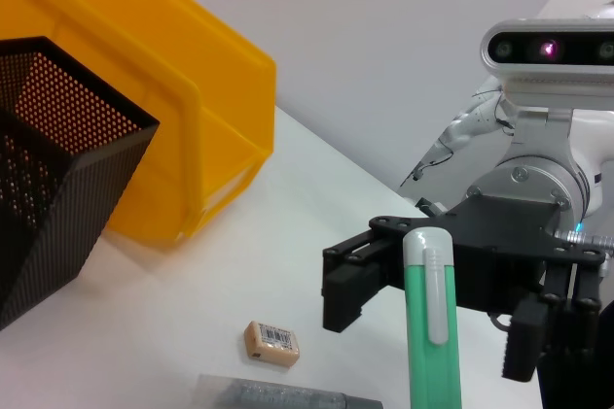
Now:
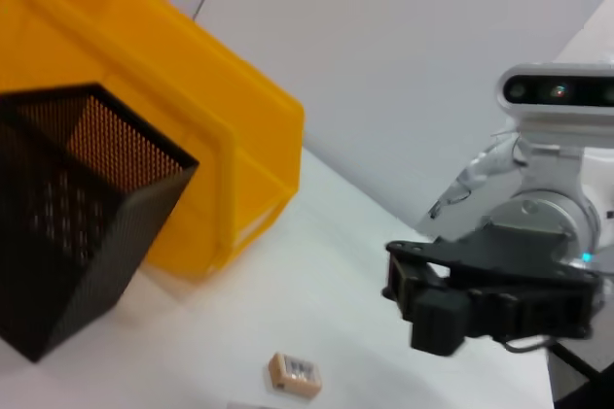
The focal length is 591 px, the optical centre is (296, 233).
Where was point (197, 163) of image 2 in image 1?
[156, 123]
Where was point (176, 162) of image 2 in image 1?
[134, 123]
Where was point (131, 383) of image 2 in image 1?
[96, 357]
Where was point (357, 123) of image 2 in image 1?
[336, 83]
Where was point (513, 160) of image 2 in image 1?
[496, 120]
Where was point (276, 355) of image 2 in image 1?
[252, 324]
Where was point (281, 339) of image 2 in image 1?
[257, 307]
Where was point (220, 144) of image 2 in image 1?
[183, 101]
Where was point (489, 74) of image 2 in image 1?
[472, 28]
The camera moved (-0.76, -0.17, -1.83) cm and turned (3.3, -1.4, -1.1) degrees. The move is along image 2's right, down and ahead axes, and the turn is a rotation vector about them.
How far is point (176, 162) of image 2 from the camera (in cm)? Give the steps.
Same point in image 1: (134, 123)
Lens distortion: small
With the camera's turn undone = (134, 123) rotated by (-3.3, 1.4, 1.1) degrees = (153, 156)
Parallax in x = 153 - 176 = -23 px
Pixels from centre = 153 - 296 = -143 px
Depth = (focal length * move right - pixels from centre * move ahead) / parallax = (591 * (-0.76) - (-143) * (-1.83)) / (-23) = (-449.16 - 261.69) / (-23) = -710.85 / (-23) = 30.9 cm
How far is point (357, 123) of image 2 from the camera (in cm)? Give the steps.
Same point in image 1: (336, 83)
Lens distortion: small
With the camera's turn undone = (336, 83) rotated by (-3.3, 1.4, 1.1) degrees = (352, 119)
Parallax in x = 352 - 357 = -5 px, too small to triangulate
Depth ~ 77.4 cm
